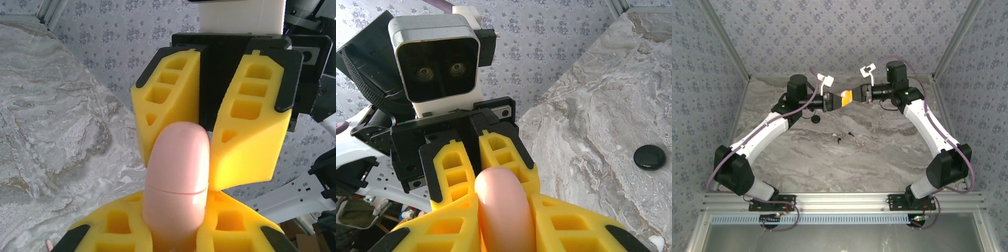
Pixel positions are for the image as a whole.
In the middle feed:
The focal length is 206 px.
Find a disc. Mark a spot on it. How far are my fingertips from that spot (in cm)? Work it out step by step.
Where the fingertips would meet: at (507, 203), depth ≈ 9.4 cm
Disc: at (649, 157), depth ≈ 35.9 cm
Ahead = object depth - fingertip depth = 35.9 - 9.4 = 26.5 cm
Right of the fingertips ≈ 25.5 cm
Down from the fingertips ≈ 1.9 cm
Straight-line distance = √(ahead² + right² + down²) = √(26.5² + 25.5² + 1.9²) = 36.8 cm
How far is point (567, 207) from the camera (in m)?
0.075
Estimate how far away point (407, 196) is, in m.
0.469
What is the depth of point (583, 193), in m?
0.432
